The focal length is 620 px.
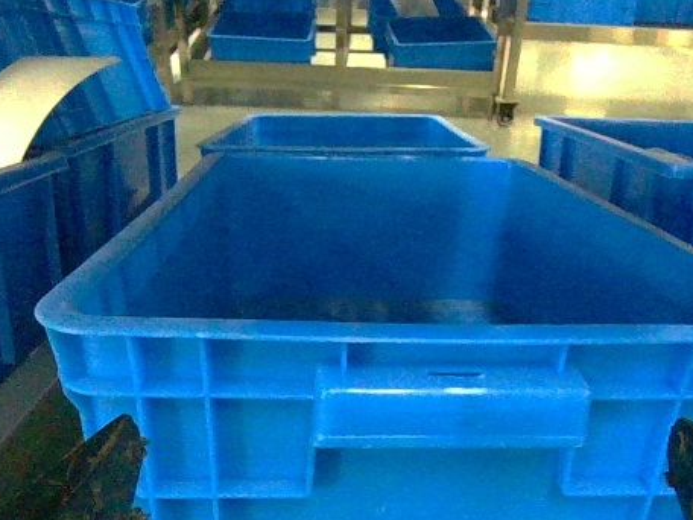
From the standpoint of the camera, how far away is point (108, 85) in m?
0.772

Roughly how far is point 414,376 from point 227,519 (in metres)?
0.103

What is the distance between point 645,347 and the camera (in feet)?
0.754

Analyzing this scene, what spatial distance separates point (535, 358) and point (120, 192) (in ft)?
2.173

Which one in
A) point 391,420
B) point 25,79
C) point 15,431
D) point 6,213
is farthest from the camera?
point 25,79

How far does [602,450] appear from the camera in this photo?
0.247m

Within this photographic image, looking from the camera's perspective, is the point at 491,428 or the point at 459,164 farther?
the point at 459,164

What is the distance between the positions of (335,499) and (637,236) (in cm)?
25.2

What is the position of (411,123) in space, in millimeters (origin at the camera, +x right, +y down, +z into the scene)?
(106, -222, 1028)

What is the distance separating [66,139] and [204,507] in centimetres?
50.9

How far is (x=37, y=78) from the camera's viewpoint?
1.878 feet

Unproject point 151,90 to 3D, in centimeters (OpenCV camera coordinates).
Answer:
(-29.0, -25.1, 93.6)

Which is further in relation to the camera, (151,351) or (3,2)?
(3,2)

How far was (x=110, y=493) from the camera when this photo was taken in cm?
8.5

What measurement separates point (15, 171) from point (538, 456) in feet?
1.475

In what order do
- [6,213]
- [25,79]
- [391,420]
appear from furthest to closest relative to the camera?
[25,79], [6,213], [391,420]

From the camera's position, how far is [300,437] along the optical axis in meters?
0.237

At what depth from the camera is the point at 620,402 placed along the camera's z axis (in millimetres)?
239

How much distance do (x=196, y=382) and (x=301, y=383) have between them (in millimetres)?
39

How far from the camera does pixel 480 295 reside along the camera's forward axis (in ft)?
2.119

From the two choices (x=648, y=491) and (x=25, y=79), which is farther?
(x=25, y=79)

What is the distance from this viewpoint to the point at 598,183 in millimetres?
796

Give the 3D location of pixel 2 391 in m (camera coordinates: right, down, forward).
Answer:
(-0.246, 0.094, 0.435)
